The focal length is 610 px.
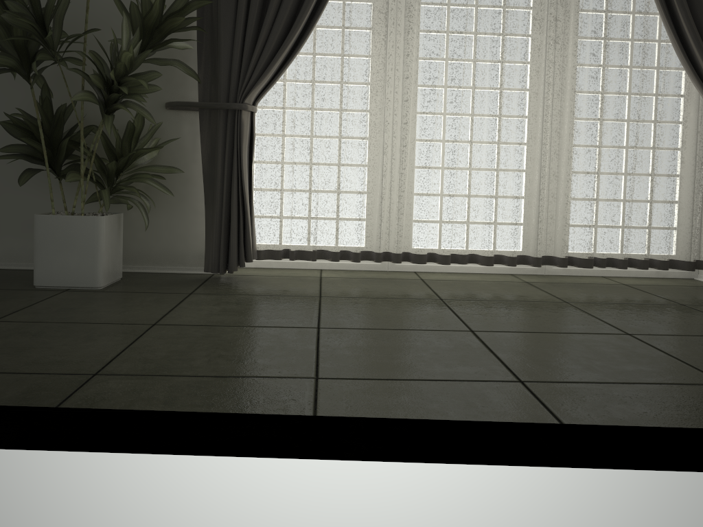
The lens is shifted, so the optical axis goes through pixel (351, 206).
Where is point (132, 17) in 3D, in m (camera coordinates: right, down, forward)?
(-1.05, -0.90, 2.90)

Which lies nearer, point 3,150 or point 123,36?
point 123,36

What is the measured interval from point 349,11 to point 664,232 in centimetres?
221

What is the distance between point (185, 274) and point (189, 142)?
0.76 metres

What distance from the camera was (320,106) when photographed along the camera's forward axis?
3.45 meters

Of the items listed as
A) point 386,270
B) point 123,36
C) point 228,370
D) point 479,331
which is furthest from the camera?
point 386,270

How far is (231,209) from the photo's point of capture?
316 cm

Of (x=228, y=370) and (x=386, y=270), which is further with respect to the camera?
(x=386, y=270)

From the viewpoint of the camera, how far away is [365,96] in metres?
3.40

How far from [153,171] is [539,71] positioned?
2246 millimetres

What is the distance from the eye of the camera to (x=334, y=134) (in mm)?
3478

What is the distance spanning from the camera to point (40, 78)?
10.4 feet

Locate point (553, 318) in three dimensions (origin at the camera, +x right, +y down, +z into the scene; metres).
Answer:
(0.87, 0.48, 2.59)

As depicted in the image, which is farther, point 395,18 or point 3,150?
point 395,18

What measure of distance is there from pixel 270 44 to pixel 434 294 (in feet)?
5.07

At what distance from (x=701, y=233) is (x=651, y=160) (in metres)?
0.57

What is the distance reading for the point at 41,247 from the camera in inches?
114

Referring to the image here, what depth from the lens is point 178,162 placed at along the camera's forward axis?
348cm

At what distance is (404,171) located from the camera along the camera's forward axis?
3439mm

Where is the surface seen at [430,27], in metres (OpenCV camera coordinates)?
(0.44, -1.01, 3.42)

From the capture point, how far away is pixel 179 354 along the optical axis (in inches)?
74.7

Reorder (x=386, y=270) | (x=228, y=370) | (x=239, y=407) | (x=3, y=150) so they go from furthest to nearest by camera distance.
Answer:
(x=386, y=270) → (x=3, y=150) → (x=228, y=370) → (x=239, y=407)

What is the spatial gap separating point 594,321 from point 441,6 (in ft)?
6.23
